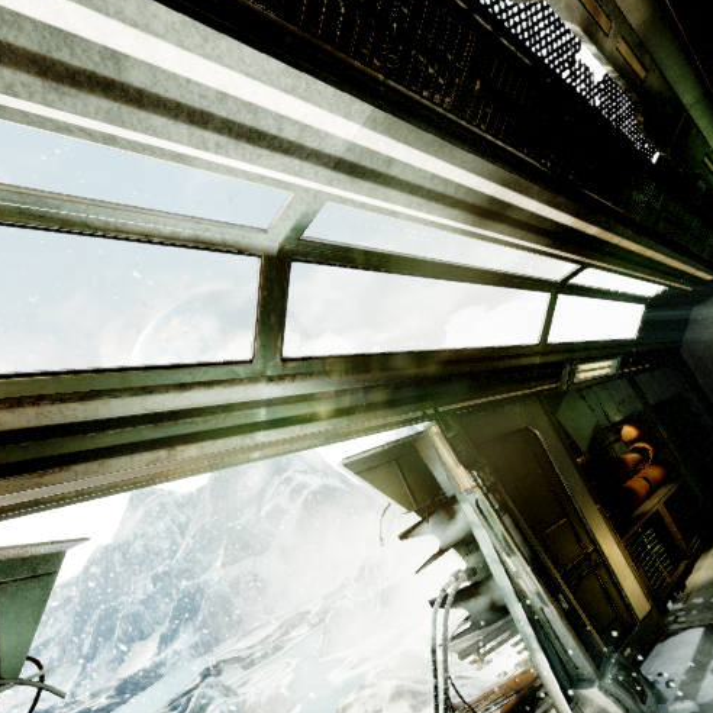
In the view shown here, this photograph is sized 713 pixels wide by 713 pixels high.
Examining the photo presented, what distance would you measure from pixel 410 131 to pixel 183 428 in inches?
74.2

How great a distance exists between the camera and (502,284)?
4.28 m

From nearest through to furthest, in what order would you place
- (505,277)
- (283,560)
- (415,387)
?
(415,387)
(505,277)
(283,560)

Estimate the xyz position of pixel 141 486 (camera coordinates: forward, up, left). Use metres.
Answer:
(2.48, -0.68, 1.12)

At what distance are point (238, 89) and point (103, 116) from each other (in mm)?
463

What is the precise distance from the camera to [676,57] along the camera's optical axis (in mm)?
3460

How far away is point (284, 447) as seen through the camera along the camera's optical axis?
3011 millimetres

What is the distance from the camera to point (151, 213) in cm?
212

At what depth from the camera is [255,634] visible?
33097 millimetres

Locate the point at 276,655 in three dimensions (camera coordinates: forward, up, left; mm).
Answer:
(21107, -13898, 3685)

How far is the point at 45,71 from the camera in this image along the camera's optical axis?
150 cm

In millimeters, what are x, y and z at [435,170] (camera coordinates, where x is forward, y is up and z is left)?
(2553, 1007, -437)

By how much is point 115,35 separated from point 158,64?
0.45ft

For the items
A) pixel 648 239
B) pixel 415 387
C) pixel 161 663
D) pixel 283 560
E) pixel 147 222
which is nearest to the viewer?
pixel 147 222

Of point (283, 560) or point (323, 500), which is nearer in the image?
point (283, 560)

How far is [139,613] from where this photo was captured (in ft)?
163

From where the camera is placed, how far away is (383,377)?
137 inches

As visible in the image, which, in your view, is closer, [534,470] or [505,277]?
[505,277]

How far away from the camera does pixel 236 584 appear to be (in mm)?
44494

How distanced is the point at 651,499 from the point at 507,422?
327cm

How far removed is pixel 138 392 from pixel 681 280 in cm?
800

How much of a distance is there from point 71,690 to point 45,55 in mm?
57097
